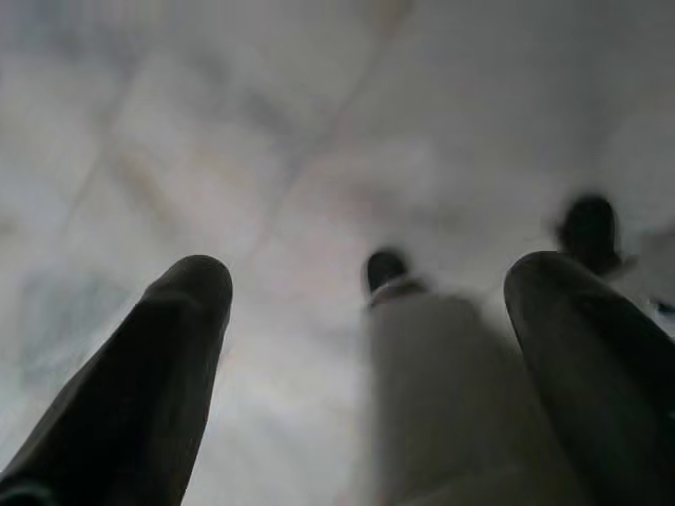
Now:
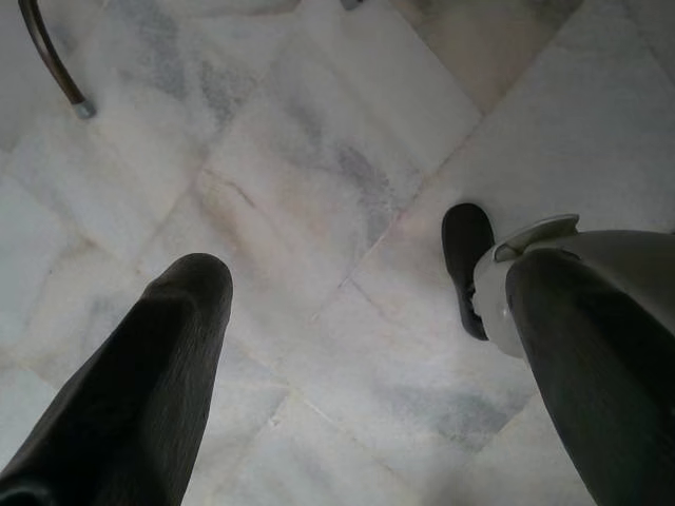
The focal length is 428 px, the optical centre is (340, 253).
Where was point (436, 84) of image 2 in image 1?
[334, 11]
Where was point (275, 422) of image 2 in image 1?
[223, 376]
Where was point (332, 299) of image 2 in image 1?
[261, 246]
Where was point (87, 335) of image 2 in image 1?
[24, 316]
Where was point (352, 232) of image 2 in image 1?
[271, 175]
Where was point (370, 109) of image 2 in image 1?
[272, 45]
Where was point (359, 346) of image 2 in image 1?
[294, 289]
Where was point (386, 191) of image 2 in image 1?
[299, 128]
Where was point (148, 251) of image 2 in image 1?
[71, 222]
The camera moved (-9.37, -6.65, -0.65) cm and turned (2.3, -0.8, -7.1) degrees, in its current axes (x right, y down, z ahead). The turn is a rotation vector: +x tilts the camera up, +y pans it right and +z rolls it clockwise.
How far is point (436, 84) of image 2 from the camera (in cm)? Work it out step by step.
Match in image 1: (334, 11)
Lens distortion: small
With the camera's turn undone = (334, 11) rotated by (-2.3, 0.8, 7.1) degrees = (368, 35)
Shift in x = 368 - 436 = -68 px
Pixels from centre = 368 - 340 = 28 px
Depth = (focal length * move right - pixels from centre * move ahead) / shift = (428 * (-9.37) - 28 * (-0.65)) / (-68) = (-4010.36 - (-18.2)) / (-68) = -3992.16 / (-68) = 58.7 cm
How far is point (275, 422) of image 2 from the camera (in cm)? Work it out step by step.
Match in image 1: (223, 376)
Lens distortion: small
With the camera's turn undone = (223, 376) rotated by (-2.3, 0.8, 7.1) degrees = (213, 379)
Shift in x = 213 - 275 = -62 px
Pixels from centre = 213 - 340 = -127 px
Depth = (focal length * move right - pixels from centre * move ahead) / shift = (428 * (-9.37) - (-127) * (-0.65)) / (-62) = (-4010.36 - 82.55) / (-62) = -4092.91 / (-62) = 66.0 cm
